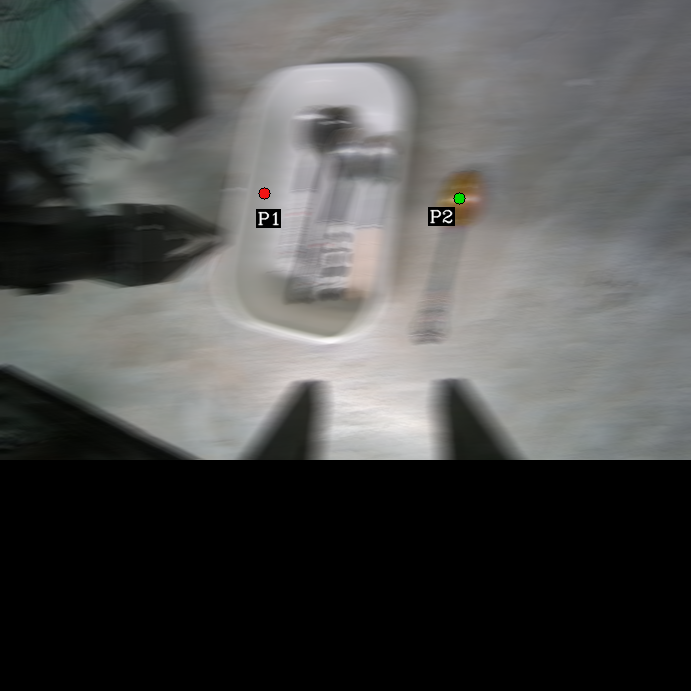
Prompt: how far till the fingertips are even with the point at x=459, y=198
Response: 7.7 in

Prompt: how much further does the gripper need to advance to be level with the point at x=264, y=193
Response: 9.5 in

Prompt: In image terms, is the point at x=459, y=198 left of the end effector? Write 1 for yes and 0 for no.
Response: 0

